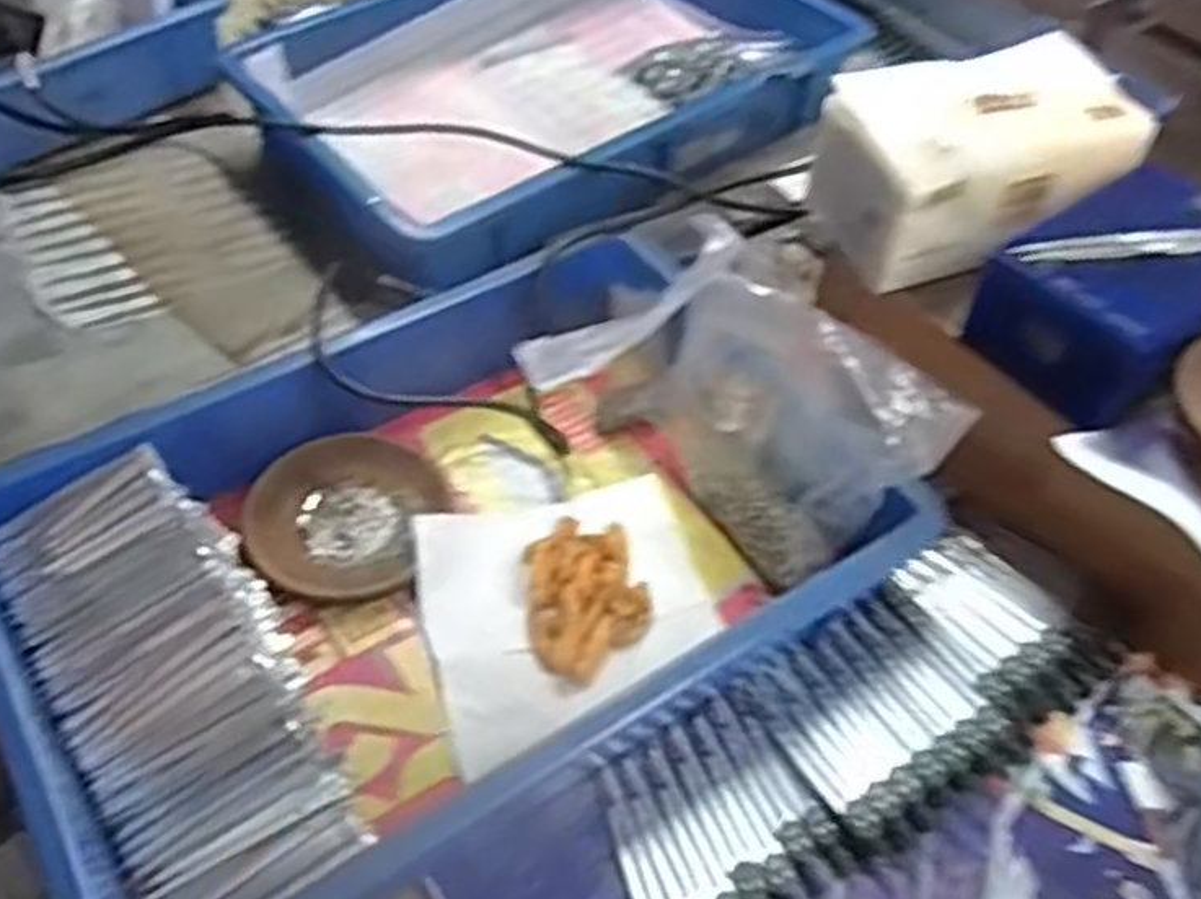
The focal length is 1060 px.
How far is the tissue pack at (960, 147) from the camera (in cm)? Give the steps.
Edges: (805, 195), (1157, 125)
Actual size ~ 20.2 cm
Size in the image = sqrt((1157 - 805)**2 + (195 - 125)**2) = 359 px
Distance from the camera = focal length * actual size / size in the image = 1060 * 20.2 / 359 = 59.6 cm
